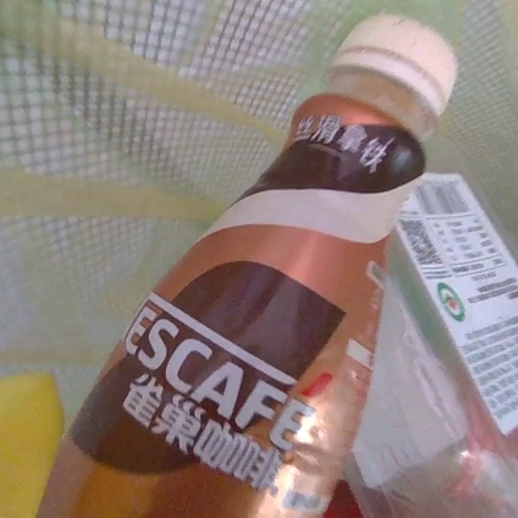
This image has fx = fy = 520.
Prompt: If the brown bottle seen at x=223, y=406 and the white cap seen at x=396, y=46 swapped places, which one would move leftward in the picture, the white cap seen at x=396, y=46 or the brown bottle seen at x=223, y=406?
Response: the white cap

Prompt: If the brown bottle seen at x=223, y=406 started tipping sideways toward the white cap seen at x=396, y=46, which side of the brown bottle seen at x=223, y=406, left or right as the camera sees it, would need a brace?
Response: right

